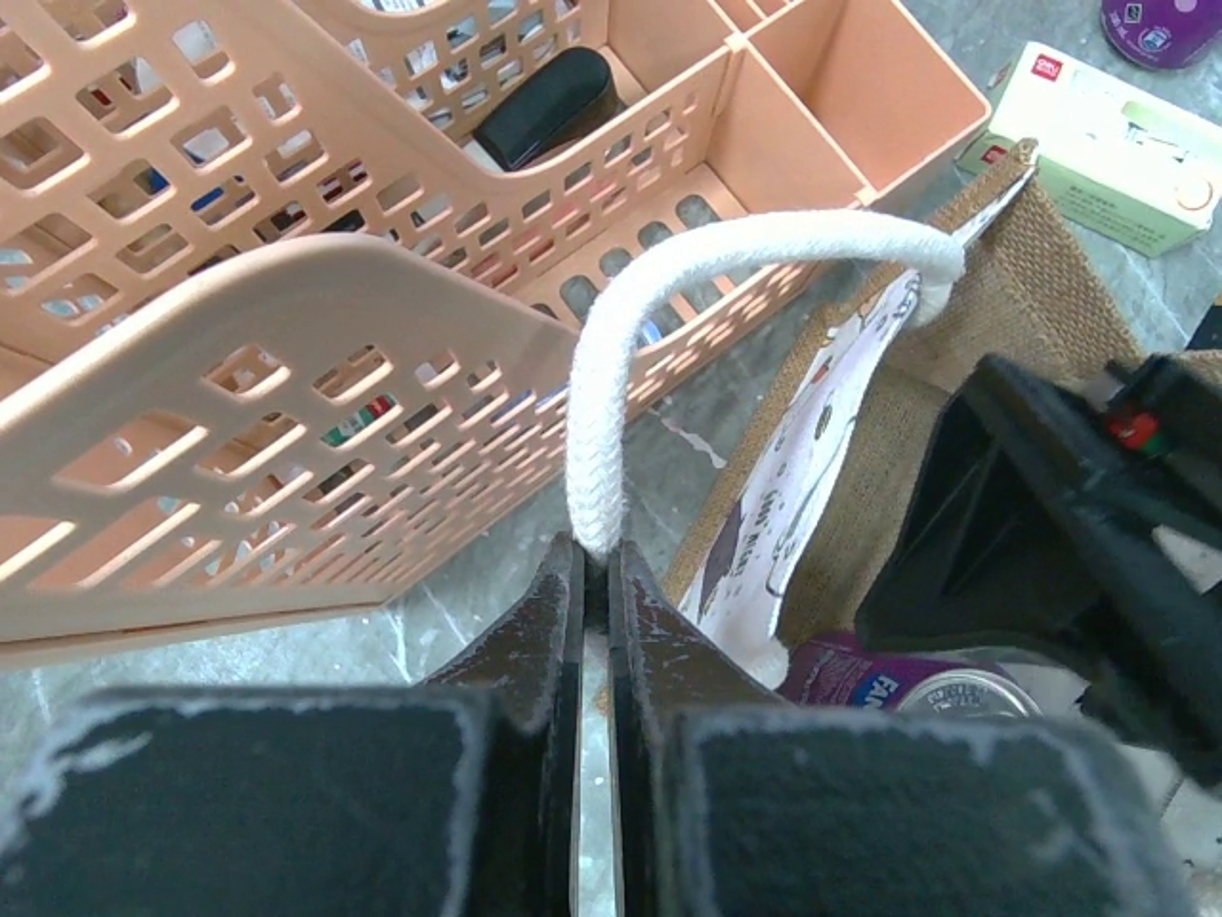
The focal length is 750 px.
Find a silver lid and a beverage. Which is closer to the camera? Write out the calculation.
Silver lid: pixel (965, 692), depth ~ 22.9 cm
Beverage: pixel (1156, 33), depth ~ 37.4 cm
Compare the depths: 22.9 < 37.4
Closer to the camera: silver lid
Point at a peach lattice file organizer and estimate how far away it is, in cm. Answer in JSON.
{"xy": [193, 344], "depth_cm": 8.2}
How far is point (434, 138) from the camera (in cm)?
21.7
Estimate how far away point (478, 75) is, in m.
0.336
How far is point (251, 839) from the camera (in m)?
0.031
